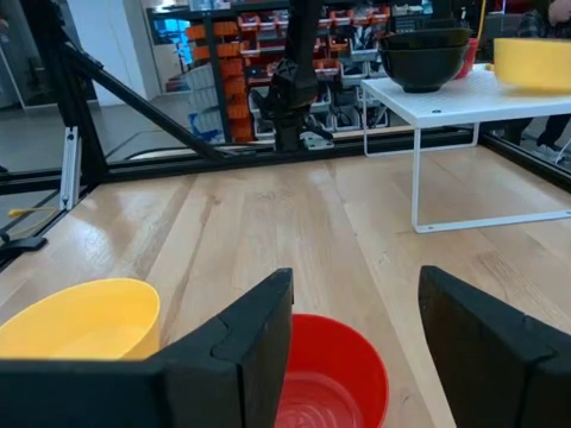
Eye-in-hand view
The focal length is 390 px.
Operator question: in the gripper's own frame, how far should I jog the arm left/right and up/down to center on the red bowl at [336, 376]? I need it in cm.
You'd move 0.3 cm to the right and 13.9 cm down.
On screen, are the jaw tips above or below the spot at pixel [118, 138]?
In the image, the jaw tips are below the spot at pixel [118, 138].
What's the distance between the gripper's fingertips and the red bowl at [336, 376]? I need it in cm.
Something like 17.9 cm.
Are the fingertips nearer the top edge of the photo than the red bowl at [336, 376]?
Yes.
